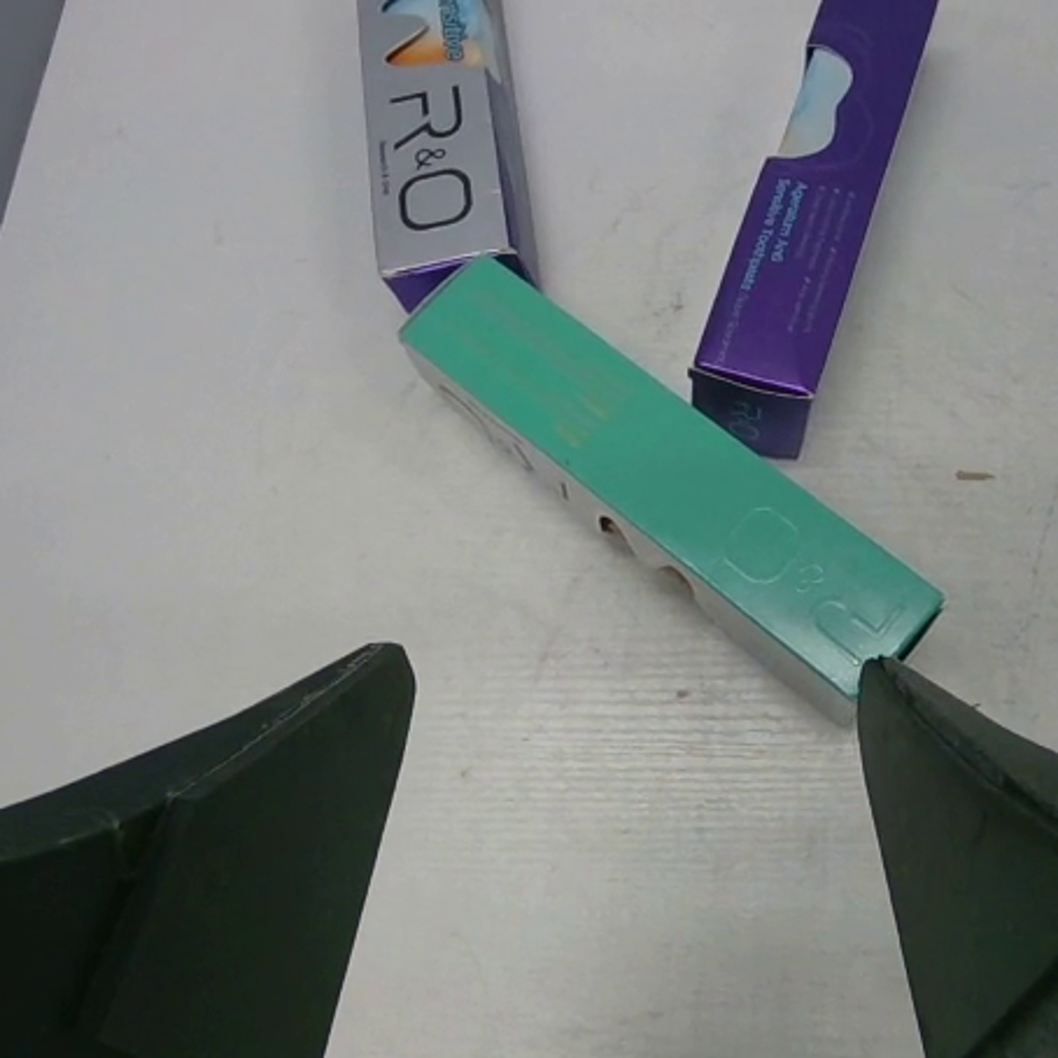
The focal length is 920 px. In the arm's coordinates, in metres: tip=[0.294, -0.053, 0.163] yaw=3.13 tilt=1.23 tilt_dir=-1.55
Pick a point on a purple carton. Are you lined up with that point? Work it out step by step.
Purple carton: at (784, 292)
Spot straight below the gripper: (687, 784)
Error right in the picture ≈ 0.031 m
Error up in the picture ≈ 0.143 m
Picture right, in the arm's axes = (cos(yaw), sin(yaw)) = (cos(3.13), sin(3.13)) = (-1.000, 0.012)
Picture up, in the arm's axes = (-sin(yaw), cos(yaw)) = (-0.012, -1.000)
Move = error right × picture right + error up × picture up = 0.031 × (-1.000, 0.012) + 0.143 × (-0.012, -1.000) = (-0.033, -0.143) m
Goal = tip + move = (0.294, -0.053) + (-0.033, -0.143) = (0.261, -0.196) m
Length of the move = √((-0.033)² + (-0.143)²) = 0.147 m
Lined up (within 0.02 m)? 0.147 ≥ 0.02, so no
